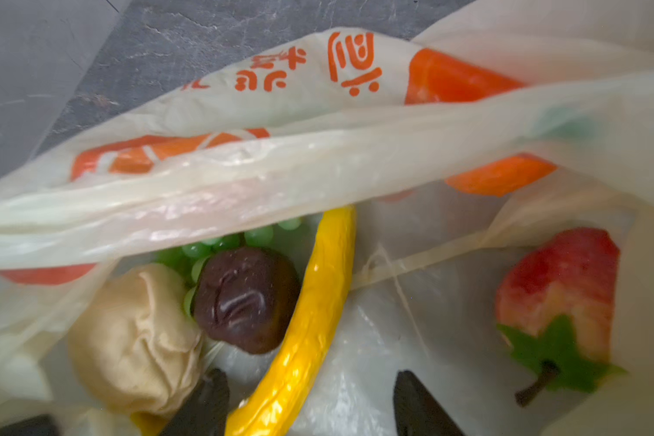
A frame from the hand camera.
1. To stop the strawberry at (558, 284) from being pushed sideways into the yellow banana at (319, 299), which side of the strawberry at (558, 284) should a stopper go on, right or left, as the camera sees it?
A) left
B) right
A
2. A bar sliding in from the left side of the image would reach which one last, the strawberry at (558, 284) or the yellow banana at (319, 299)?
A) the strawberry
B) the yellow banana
A
